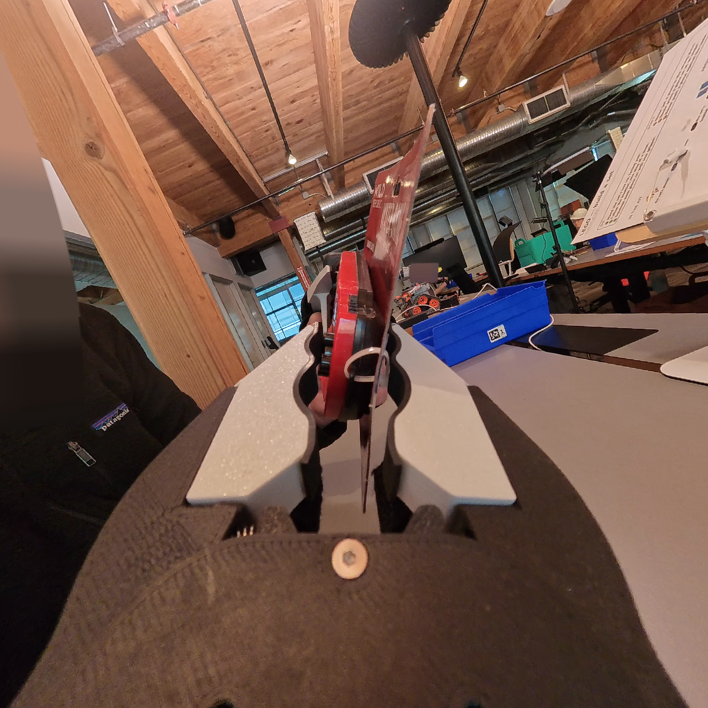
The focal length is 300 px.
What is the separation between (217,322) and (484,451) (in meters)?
0.993

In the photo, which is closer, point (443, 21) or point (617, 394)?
point (617, 394)

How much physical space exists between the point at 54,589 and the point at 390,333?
1.098ft

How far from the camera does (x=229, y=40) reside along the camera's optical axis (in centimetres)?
243.8

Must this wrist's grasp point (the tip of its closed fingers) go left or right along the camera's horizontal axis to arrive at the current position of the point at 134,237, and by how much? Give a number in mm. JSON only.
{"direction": "left", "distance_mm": 606}

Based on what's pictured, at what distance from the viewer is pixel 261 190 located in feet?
13.678

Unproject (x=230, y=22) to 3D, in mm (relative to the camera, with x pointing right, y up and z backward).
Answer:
(-966, 2589, -2318)

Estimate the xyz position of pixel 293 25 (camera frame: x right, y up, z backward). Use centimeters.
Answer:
(-51.9, 280.8, -254.3)

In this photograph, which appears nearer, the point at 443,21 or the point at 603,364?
the point at 603,364

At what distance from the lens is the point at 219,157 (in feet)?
11.972

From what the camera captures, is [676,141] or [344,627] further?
[676,141]

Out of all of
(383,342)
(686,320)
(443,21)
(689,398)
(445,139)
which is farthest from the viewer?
(443,21)

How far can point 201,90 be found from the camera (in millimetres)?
2622

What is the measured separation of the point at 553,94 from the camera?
4.426 meters

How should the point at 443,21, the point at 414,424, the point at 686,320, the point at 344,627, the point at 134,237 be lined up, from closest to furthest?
the point at 344,627, the point at 414,424, the point at 686,320, the point at 134,237, the point at 443,21

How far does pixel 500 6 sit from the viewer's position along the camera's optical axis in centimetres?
326.2

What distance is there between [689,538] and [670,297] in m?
2.590

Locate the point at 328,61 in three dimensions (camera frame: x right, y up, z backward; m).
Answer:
(-0.225, 2.568, -2.604)

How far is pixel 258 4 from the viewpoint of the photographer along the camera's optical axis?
228.5 centimetres

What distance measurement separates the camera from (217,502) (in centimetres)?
6.2

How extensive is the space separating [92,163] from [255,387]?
3.594ft

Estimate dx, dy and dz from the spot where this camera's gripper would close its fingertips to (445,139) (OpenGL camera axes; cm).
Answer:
(34.2, 78.8, -96.1)

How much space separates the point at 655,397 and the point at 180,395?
60.5 centimetres

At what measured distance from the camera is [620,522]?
21.0 centimetres

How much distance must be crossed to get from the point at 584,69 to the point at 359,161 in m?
3.867

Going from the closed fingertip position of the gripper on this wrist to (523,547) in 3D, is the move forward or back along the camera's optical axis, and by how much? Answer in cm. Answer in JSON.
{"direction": "back", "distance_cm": 9.8}

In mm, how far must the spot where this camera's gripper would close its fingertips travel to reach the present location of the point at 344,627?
123
